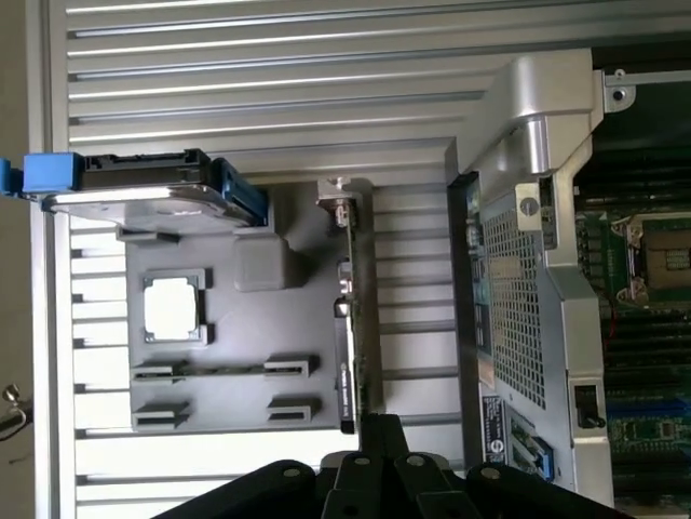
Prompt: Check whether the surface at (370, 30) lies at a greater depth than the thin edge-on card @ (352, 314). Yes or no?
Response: Yes.

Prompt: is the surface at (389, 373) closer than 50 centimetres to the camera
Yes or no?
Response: Yes.

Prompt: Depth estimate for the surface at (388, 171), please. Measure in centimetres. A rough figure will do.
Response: 37

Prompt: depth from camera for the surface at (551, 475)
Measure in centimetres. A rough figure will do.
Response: 21

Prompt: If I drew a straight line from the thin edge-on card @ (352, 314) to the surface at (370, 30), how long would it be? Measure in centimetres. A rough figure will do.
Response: 26

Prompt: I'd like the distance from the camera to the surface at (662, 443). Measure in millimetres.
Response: 335

